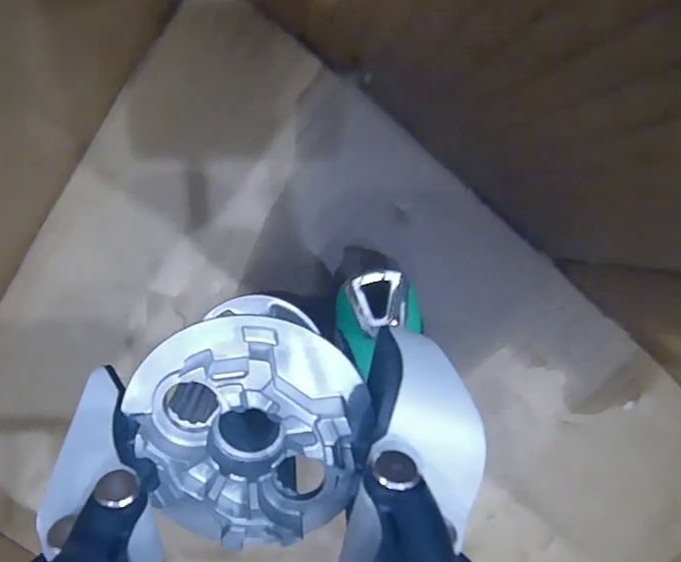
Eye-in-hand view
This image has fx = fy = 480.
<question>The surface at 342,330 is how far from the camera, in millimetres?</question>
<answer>152 mm</answer>
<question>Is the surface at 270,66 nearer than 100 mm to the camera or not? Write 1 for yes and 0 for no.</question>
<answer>0</answer>
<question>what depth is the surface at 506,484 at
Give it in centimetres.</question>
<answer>18.6 cm</answer>
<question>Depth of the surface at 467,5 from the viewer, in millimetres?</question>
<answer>84 mm</answer>
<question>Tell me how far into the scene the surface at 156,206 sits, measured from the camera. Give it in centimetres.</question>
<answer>16.2 cm</answer>
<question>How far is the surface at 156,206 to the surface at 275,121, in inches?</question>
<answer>1.9 in</answer>
